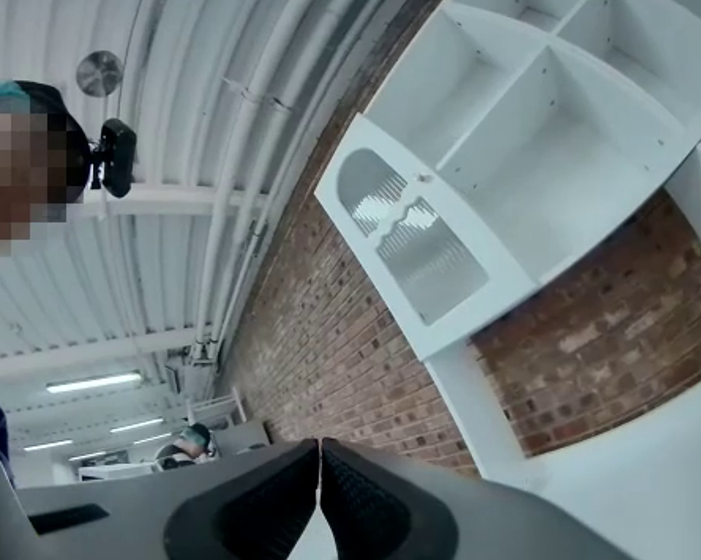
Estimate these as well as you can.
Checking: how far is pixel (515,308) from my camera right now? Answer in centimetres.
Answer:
approximately 66.1cm
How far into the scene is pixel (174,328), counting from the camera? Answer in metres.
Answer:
approximately 2.445m
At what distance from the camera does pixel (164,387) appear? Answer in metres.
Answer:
approximately 3.178m
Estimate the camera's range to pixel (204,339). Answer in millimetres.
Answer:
approximately 2245mm
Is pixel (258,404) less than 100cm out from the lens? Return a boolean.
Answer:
false
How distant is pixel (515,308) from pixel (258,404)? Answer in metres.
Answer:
approximately 2.392m
